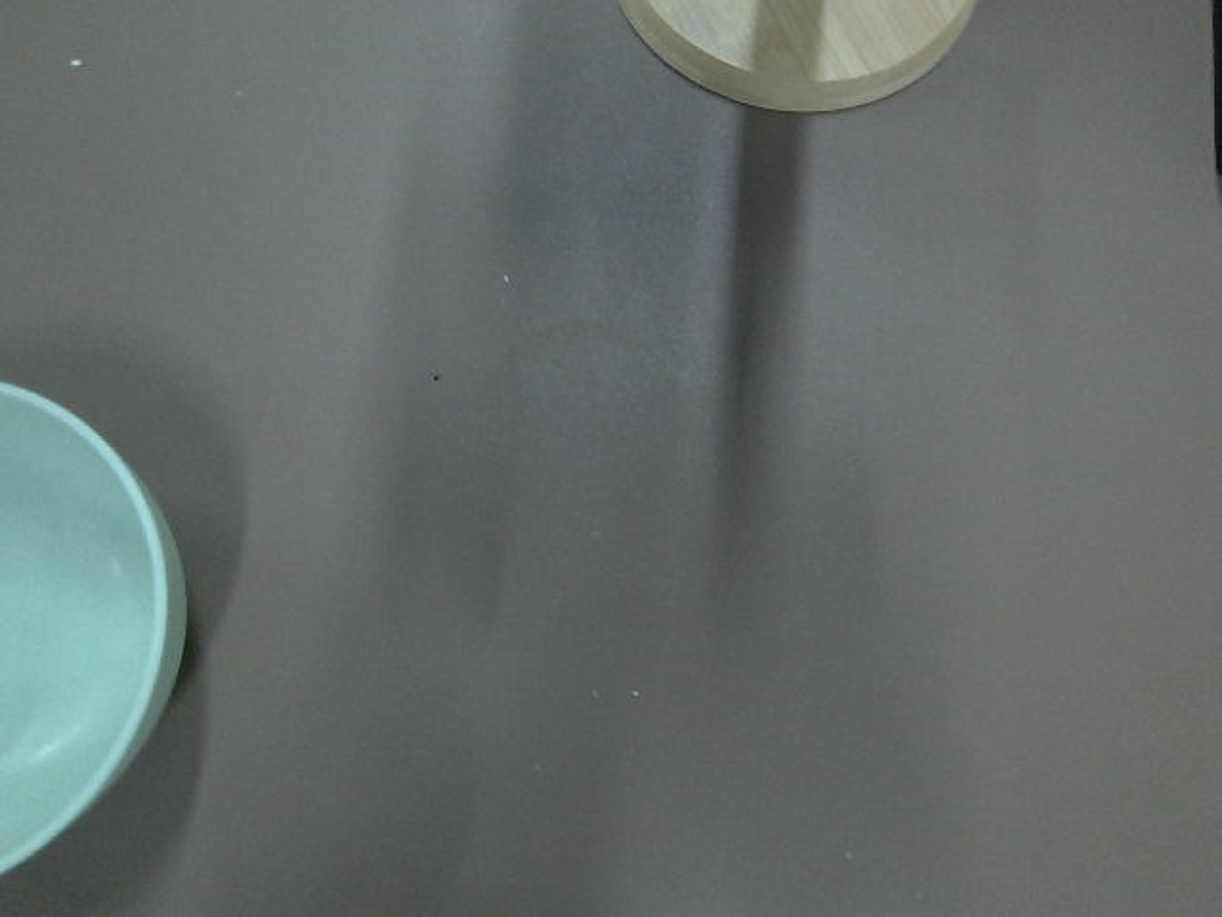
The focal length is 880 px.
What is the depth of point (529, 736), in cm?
28.4
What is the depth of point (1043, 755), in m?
0.290
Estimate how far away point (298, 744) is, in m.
0.281
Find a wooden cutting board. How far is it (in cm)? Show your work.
Pixel: (791, 56)
Opposite edges: (659, 55), (944, 55)
Apparent size = 944 - 659 = 285 px
Real size ≈ 11.0 cm
Depth = focal length * real size / apparent size = 880 * 11.0 / 285 = 34.0 cm
